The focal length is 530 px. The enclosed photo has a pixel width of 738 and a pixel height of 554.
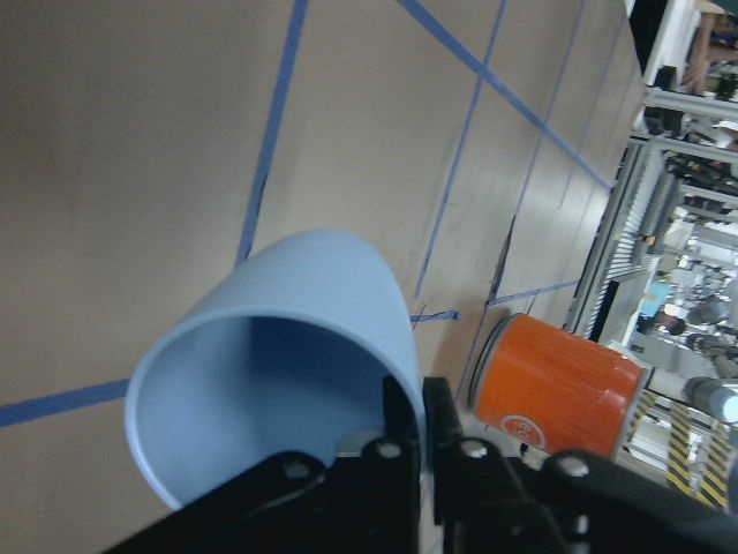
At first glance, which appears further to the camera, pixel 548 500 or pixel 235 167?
pixel 235 167

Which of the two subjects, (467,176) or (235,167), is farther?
(467,176)

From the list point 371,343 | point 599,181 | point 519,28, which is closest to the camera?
point 371,343

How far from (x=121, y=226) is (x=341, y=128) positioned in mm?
145

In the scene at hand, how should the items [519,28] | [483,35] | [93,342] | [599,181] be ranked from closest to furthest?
[93,342]
[483,35]
[519,28]
[599,181]

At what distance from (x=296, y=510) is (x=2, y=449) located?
0.565 ft

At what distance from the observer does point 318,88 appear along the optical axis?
28.4 centimetres

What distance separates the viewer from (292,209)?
0.983 ft

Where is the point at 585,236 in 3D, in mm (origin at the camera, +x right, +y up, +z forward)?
(399, 75, 1009)

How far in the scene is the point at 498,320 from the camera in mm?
725

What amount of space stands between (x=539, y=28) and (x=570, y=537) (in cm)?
51.3

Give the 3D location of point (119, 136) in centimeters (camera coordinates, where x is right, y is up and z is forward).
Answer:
(-9.6, 5.2, 20.1)

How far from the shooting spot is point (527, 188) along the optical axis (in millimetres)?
641

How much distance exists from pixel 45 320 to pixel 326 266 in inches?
4.82

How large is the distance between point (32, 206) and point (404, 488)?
16.2 centimetres

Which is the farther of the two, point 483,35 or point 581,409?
point 581,409

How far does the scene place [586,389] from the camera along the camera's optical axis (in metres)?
0.64

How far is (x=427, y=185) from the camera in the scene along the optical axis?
0.43 metres

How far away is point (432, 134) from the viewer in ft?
1.34

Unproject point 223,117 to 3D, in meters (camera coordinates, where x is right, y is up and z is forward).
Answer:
(-0.067, 0.071, 0.238)

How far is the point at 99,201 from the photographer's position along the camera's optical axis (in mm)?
204

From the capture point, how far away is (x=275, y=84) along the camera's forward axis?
0.846ft
